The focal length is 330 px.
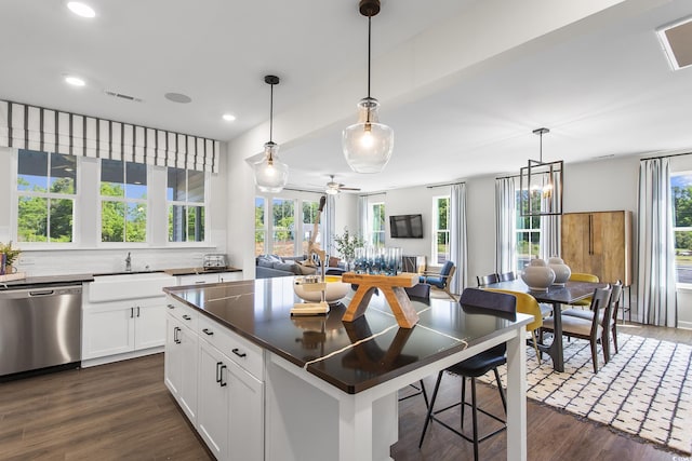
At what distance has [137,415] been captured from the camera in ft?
8.14

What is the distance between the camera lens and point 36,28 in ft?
7.48

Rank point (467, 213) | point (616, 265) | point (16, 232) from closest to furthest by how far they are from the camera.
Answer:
point (16, 232)
point (616, 265)
point (467, 213)

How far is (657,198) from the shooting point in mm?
5168

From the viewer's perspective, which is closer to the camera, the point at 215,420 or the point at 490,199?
the point at 215,420

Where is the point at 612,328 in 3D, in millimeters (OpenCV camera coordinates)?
(3127, 1154, 3910)

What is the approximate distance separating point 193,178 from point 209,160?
367 mm

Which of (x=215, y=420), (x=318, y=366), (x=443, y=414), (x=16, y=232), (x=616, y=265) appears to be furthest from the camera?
(x=616, y=265)

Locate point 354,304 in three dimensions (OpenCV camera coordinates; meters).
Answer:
(0.04, 0.38, 1.68)

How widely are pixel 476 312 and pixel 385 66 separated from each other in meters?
1.90

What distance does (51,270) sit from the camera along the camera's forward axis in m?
3.79

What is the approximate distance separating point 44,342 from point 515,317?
412 cm

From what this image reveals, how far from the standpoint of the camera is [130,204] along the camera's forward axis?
436 cm

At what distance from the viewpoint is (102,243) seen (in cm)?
412

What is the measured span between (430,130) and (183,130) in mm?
3206

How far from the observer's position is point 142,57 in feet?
8.71

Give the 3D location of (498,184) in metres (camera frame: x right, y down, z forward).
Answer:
(3.28, -1.00, 7.15)

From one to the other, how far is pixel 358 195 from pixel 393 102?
7.94 m

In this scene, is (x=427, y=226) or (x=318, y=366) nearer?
(x=318, y=366)

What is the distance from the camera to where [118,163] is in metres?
4.30

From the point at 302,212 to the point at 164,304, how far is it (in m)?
5.65

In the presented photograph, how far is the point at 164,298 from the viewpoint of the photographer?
383 centimetres

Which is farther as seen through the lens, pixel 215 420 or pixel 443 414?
pixel 443 414
